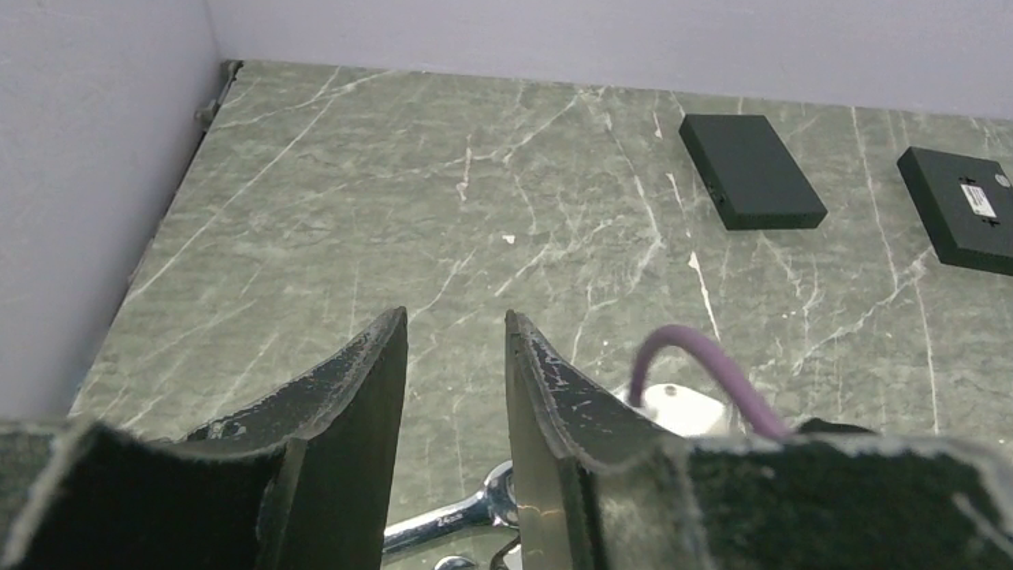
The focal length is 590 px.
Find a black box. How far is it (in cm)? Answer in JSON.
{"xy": [986, 234], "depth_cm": 58.5}
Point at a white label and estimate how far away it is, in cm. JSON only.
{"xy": [974, 193], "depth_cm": 62.3}
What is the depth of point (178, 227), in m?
0.542
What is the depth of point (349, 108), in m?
0.675
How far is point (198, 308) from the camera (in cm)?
48.7
